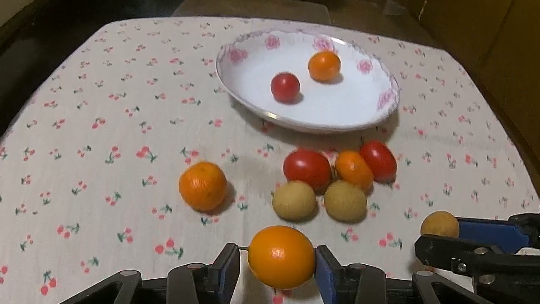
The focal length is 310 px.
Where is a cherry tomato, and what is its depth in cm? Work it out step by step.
Pixel: (285, 87)
Edges: (270, 88), (300, 88)
Span in pixels = 300 - 270 = 30 px
Physical span: about 2.9 cm
Distance from the camera = focal length * physical span / span in pixels = 310 * 2.9 / 30 = 30.0 cm
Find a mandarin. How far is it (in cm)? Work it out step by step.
Pixel: (202, 185)
Edges: (186, 203), (224, 173)
Span in pixels = sqrt((224 - 186)^2 + (203 - 173)^2) = 48 px
Physical span: about 3.4 cm
Distance from the camera = focal length * physical span / span in pixels = 310 * 3.4 / 48 = 22.0 cm
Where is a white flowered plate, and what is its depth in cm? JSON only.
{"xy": [354, 109], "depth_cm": 30.8}
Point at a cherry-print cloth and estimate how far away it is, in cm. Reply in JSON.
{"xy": [73, 159], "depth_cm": 22.8}
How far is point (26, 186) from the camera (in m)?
0.201
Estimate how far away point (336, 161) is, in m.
0.238
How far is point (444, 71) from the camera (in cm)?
41.2
